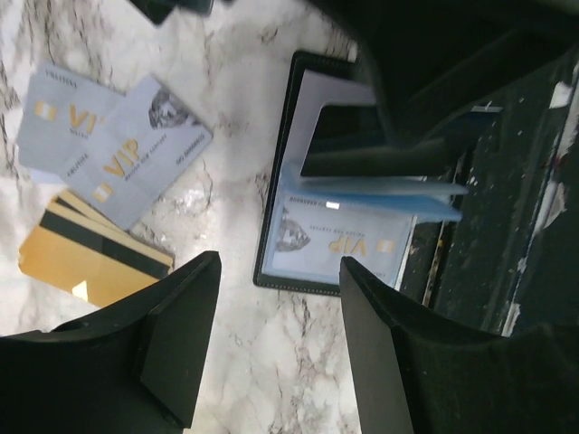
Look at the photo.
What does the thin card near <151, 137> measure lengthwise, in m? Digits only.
0.087
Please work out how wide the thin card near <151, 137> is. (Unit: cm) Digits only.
5.3
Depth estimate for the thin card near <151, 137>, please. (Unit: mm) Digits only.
221
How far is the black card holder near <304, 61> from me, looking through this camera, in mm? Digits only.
222
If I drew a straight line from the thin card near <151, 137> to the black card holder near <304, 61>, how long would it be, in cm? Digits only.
10.7
